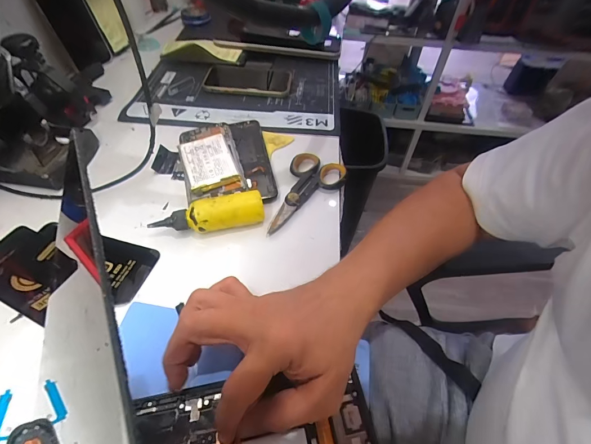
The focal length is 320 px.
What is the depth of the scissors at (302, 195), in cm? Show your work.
Opposite edges: (299, 154), (271, 235)
Physical span parallel to the image plane: about 10.6 cm
Apparent span = sqrt((299 - 271)^2 + (235 - 154)^2) = 86 px
Depth = focal length * physical span / apparent span = 320 * 10.6 / 86 = 39.4 cm
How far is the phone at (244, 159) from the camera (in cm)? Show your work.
Opposite edges: (180, 161), (270, 161)
Physical span parallel to the image plane: about 12.0 cm
Apparent span = 270 - 180 = 90 px
Depth = focal length * physical span / apparent span = 320 * 12.0 / 90 = 42.7 cm
